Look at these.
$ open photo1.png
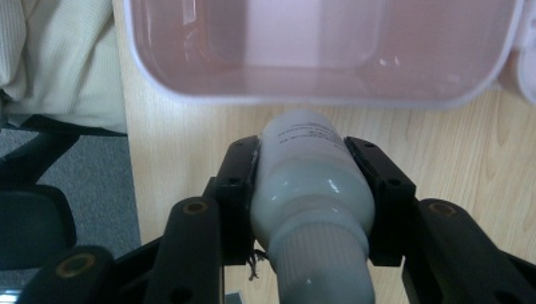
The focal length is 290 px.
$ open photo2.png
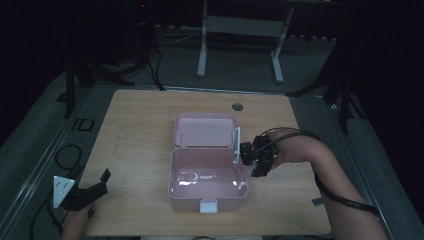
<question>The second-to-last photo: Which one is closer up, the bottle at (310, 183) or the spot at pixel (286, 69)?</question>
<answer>The bottle at (310, 183)</answer>
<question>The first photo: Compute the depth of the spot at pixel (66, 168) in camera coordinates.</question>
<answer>Approximately 36.2 inches</answer>
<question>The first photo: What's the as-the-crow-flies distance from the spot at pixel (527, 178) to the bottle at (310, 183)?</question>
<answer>Approximately 13.1 inches</answer>
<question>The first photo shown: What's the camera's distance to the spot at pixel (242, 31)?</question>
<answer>Approximately 9.1 inches</answer>
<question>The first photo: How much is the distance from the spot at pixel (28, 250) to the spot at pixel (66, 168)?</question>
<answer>Approximately 29.5 inches</answer>
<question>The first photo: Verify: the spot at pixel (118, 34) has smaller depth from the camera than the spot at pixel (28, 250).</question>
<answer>Yes</answer>
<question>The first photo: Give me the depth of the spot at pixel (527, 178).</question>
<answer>Approximately 11.3 inches</answer>
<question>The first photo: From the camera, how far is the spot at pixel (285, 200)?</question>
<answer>Approximately 2.8 inches</answer>
